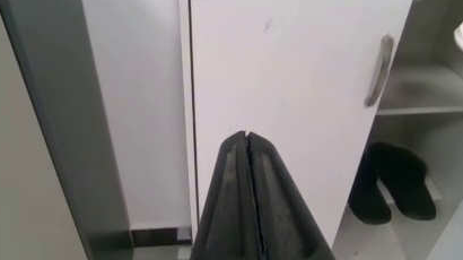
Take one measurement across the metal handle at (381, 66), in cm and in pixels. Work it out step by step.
Actual size ≈ 9.0 cm
Edge pixels: (371, 106), (390, 37)
Apparent size = √((390 − 371)² + (106 − 37)²) = 72 px
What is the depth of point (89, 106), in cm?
64.0
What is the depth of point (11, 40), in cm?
39.4
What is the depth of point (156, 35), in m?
0.66
